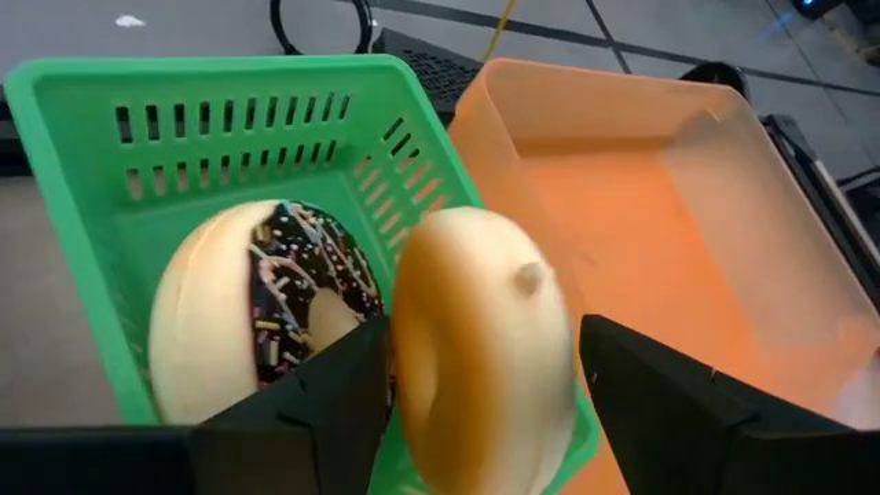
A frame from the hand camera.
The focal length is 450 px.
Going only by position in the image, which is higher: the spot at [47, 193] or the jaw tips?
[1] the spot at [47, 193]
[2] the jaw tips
[1]

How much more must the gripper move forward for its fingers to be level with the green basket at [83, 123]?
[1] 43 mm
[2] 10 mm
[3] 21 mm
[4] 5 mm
[3]

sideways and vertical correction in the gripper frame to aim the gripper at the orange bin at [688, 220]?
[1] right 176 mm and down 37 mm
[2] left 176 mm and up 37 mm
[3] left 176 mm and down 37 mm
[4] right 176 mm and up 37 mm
[1]

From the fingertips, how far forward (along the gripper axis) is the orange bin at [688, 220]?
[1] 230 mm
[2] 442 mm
[1]

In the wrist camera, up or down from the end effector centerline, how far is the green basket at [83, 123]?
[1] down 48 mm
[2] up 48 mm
[2]

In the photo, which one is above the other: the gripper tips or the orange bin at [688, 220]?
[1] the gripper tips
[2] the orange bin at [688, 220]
[2]

